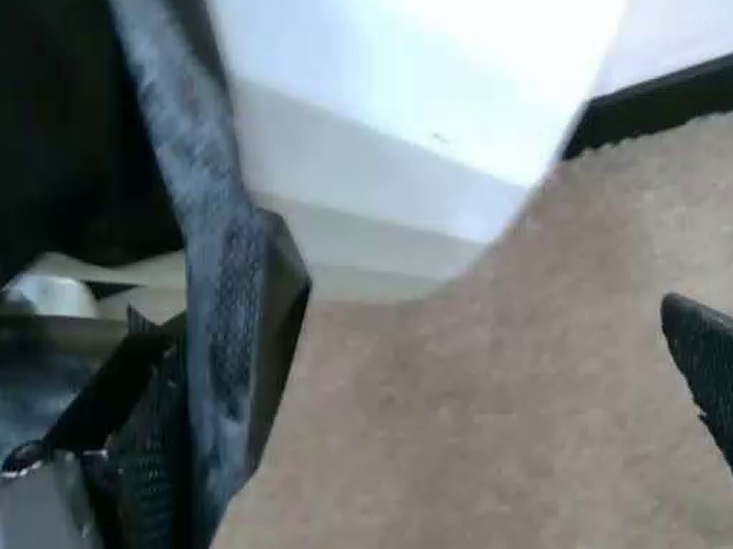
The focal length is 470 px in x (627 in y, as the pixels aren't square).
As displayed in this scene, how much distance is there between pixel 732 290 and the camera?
40.1 centimetres

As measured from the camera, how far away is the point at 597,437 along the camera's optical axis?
0.392m

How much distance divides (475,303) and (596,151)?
0.641 ft

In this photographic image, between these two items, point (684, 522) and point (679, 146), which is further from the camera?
point (679, 146)

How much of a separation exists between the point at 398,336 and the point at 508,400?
134mm

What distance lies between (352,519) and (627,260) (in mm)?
335

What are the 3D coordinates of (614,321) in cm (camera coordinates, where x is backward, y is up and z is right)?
(-43.2, -3.4, 23.8)

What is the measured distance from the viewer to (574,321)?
1.472ft

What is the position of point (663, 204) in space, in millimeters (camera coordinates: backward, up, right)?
(-463, 55, 308)

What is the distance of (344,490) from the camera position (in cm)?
45.7

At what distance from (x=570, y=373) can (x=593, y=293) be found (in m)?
0.073

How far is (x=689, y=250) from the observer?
0.433 m

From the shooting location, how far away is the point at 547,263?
488 millimetres

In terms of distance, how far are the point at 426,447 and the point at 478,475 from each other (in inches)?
2.12

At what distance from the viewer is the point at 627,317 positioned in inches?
16.86

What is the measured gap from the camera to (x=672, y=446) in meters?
0.365

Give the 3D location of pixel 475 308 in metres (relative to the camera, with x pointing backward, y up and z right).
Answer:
(-0.496, -0.028, 0.117)

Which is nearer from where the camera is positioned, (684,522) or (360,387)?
(684,522)

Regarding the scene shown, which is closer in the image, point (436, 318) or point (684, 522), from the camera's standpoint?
point (684, 522)

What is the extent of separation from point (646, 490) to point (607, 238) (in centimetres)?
19.8

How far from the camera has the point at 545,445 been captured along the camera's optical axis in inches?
15.97
